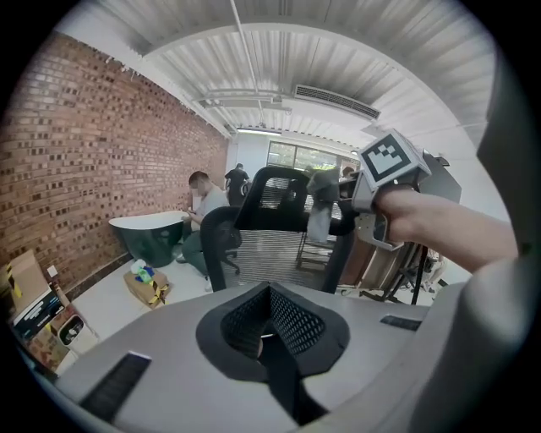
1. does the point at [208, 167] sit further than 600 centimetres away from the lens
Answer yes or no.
No
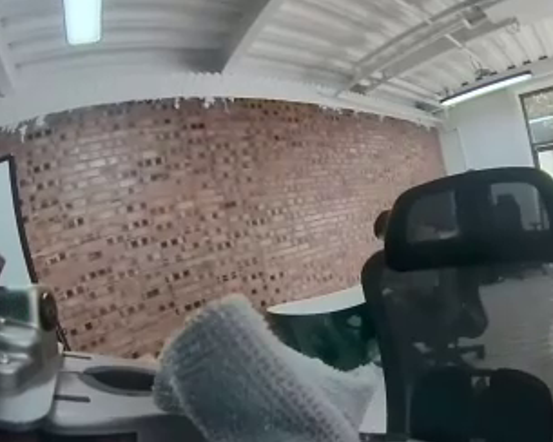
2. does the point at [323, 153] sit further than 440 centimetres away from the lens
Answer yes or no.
No
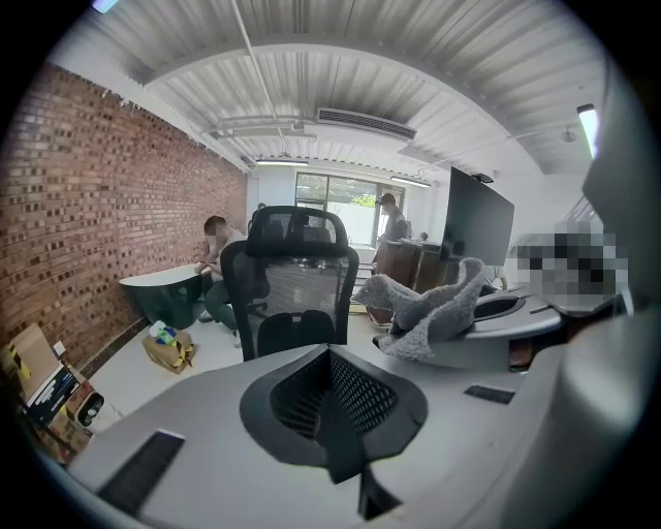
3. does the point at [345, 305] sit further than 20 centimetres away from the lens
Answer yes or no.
Yes
